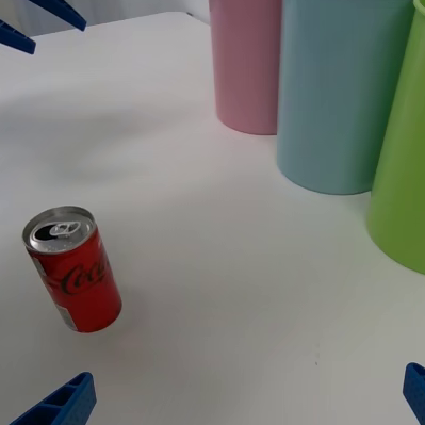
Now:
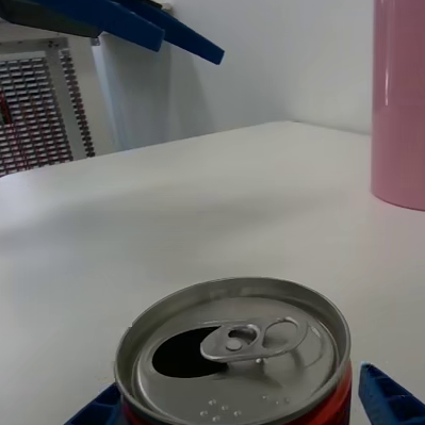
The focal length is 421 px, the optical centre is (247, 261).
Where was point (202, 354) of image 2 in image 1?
[50, 233]
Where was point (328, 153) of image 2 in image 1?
[201, 63]
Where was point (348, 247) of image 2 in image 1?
[180, 159]
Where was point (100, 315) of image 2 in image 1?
[18, 204]
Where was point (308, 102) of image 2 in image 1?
out of view
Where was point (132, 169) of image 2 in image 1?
[34, 66]
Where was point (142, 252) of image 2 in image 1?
[43, 157]
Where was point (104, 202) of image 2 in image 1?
[12, 106]
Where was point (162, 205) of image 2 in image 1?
[59, 112]
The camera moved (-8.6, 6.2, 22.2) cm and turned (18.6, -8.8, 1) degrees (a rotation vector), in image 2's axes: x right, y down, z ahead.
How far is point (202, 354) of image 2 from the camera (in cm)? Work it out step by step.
Same point in image 1: (50, 233)
Lens distortion: small
Corrected for the turn = (50, 233) rotated by (-18.6, 8.8, -1) degrees = (120, 373)
Shift in x = 120 - 202 = -82 px
Pixels from centre = 120 - 247 = -127 px
Depth = (focal length * move right - pixels from centre * move ahead) / shift = (421 * (-8.6) - (-127) * 22.2) / (-82) = (-3620.6 - (-2819.4)) / (-82) = -801.2 / (-82) = 9.8 cm
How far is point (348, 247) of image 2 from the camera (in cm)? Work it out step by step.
Same point in image 1: (180, 159)
Lens distortion: small
Corrected for the turn = (180, 159) rotated by (-18.6, 8.8, -1) degrees = (246, 299)
Shift in x = 246 - 348 = -102 px
Pixels from centre = 246 - 247 = -1 px
Depth = (focal length * move right - pixels from centre * move ahead) / shift = (421 * (-8.6) - (-1) * 22.2) / (-102) = (-3620.6 - (-22.2)) / (-102) = -3598.4 / (-102) = 35.3 cm
